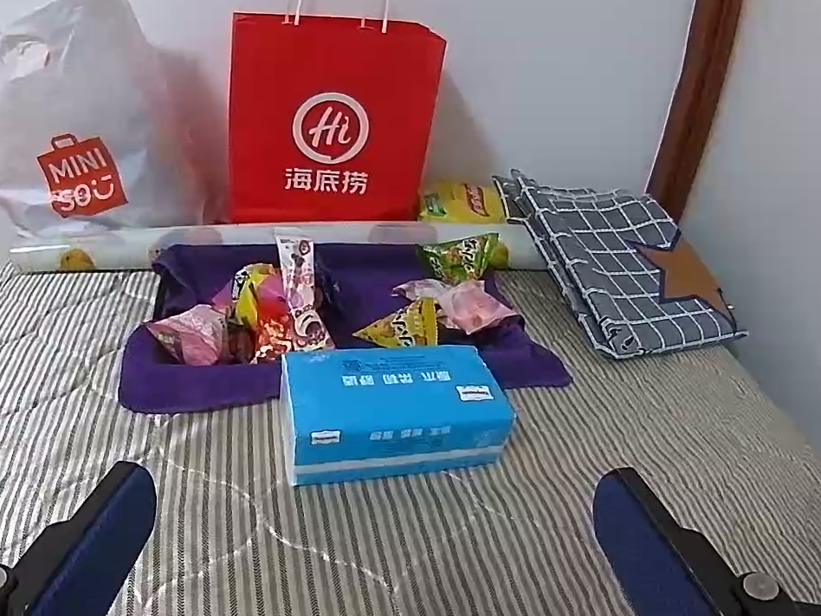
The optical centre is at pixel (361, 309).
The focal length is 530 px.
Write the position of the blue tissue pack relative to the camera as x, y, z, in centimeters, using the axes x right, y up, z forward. (-0.9, -6.3, 34.4)
